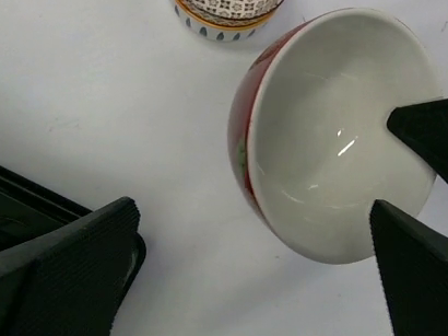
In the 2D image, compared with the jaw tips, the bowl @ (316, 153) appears higher.
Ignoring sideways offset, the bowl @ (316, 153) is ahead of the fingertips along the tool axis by 7.5 centimeters.
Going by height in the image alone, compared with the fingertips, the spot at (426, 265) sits lower.
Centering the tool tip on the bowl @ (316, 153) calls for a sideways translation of 3.2 centimeters to the right.
